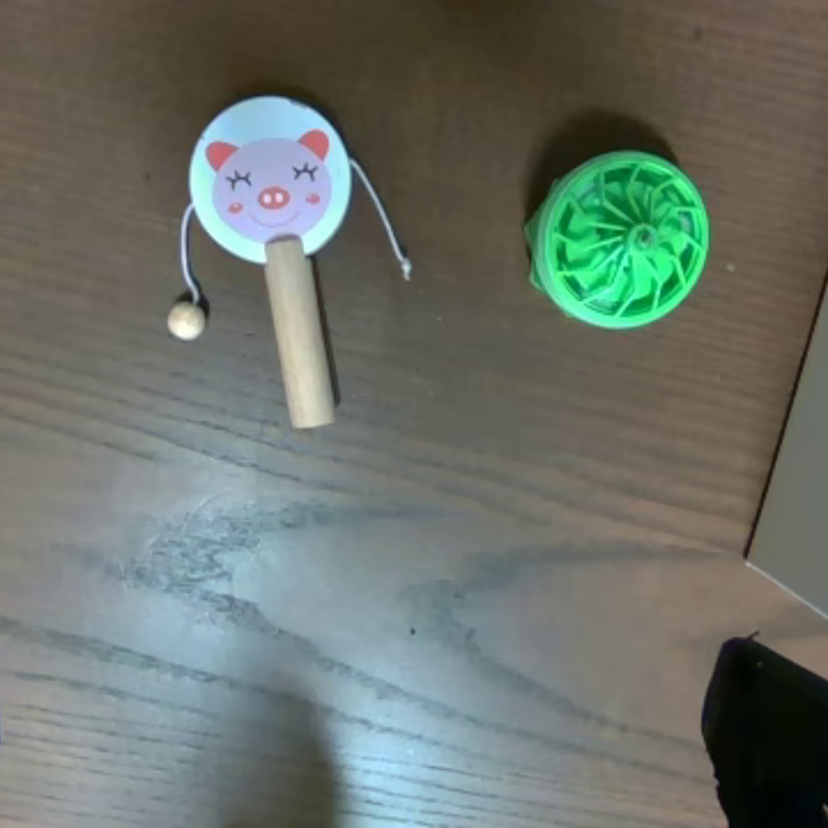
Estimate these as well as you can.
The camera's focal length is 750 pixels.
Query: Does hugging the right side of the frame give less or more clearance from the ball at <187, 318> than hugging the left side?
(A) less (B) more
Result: (B)
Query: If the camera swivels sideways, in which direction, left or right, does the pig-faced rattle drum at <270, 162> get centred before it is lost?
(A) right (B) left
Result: (B)
